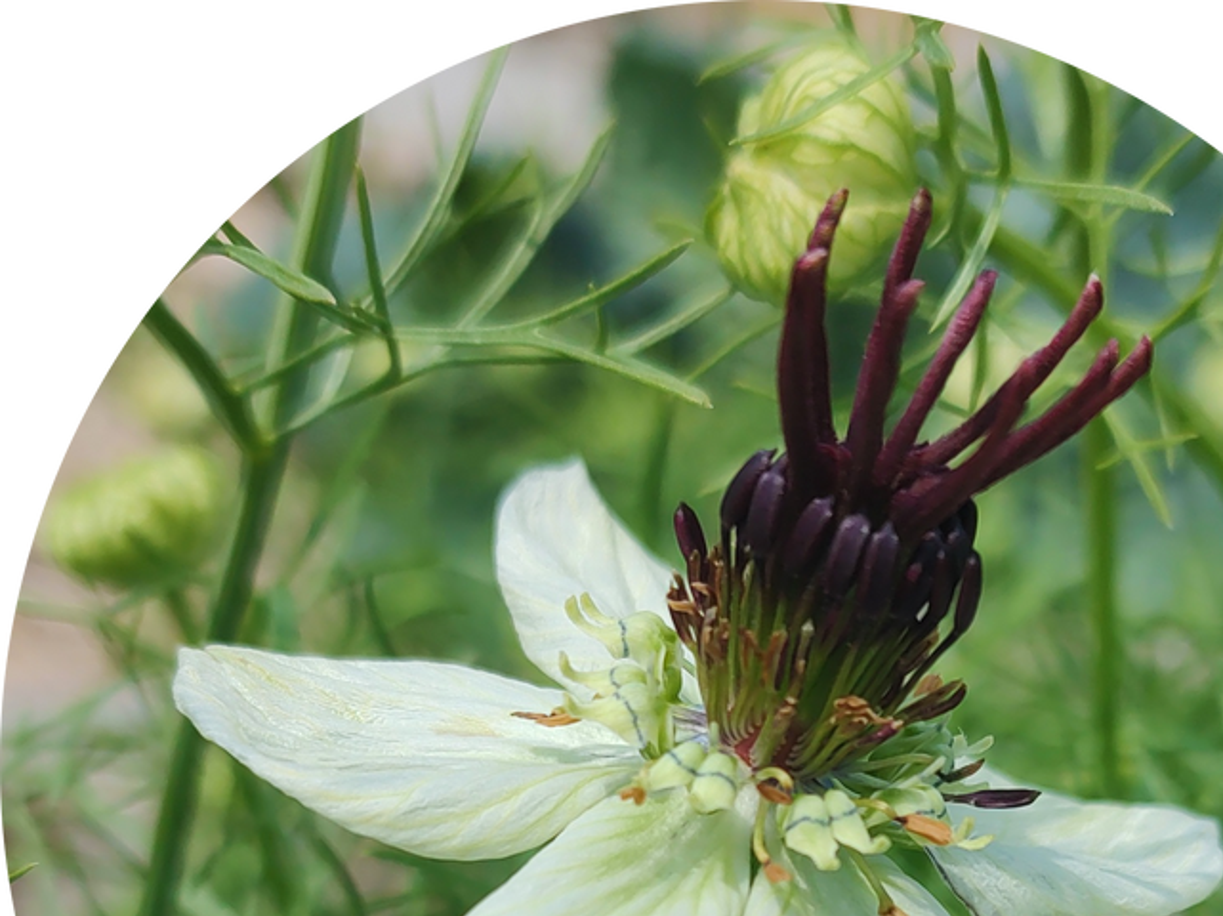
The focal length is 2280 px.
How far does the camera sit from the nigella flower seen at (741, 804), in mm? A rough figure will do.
112 millimeters
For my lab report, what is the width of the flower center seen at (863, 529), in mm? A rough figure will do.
13 millimeters
